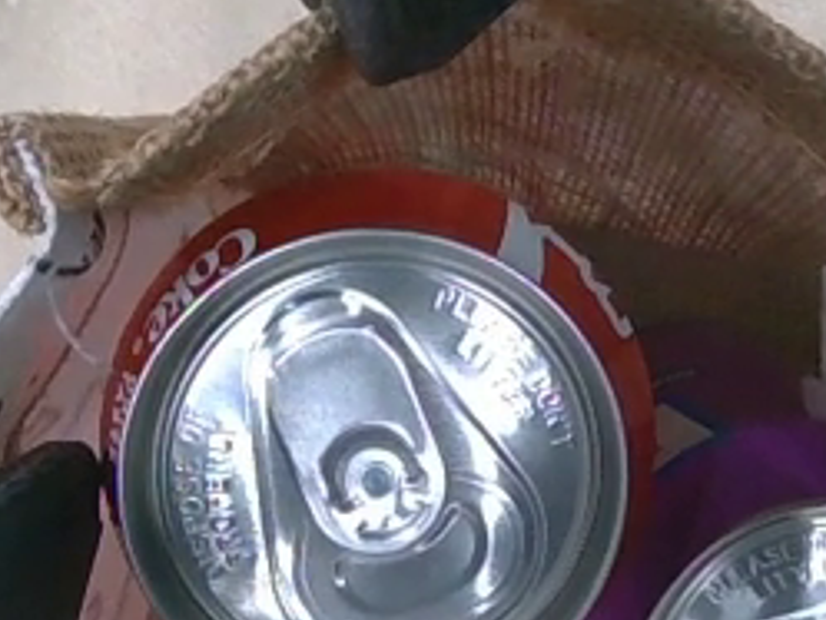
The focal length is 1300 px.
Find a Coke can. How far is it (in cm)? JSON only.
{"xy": [379, 426], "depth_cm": 13.6}
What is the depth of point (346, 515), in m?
0.14
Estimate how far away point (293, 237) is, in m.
0.14
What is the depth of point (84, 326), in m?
0.14
